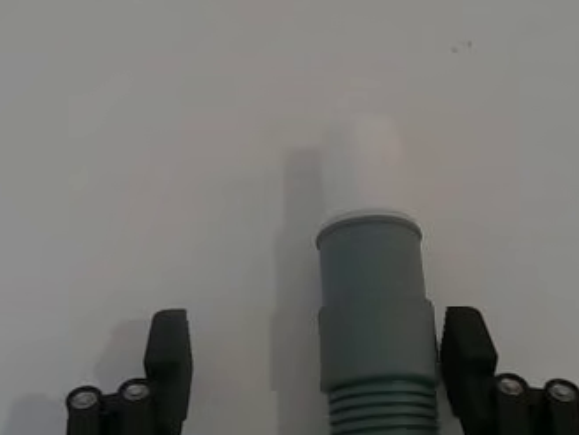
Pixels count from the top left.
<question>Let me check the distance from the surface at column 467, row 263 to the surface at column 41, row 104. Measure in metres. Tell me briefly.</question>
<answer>Looks like 0.13 m.</answer>
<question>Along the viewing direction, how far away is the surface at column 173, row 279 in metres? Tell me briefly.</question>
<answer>Approximately 0.18 m.</answer>
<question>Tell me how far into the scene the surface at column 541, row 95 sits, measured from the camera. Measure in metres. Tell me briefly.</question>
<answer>The depth is 0.20 m.</answer>
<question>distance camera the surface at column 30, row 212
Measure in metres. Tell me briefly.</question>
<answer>It's roughly 0.20 m from the lens.</answer>
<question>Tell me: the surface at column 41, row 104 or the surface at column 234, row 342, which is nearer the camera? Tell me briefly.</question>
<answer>The surface at column 234, row 342 is closest.</answer>
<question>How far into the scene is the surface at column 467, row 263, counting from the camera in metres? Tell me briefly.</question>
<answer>Its depth is about 0.18 m.</answer>
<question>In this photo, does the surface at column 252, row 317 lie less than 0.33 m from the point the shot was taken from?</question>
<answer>yes</answer>
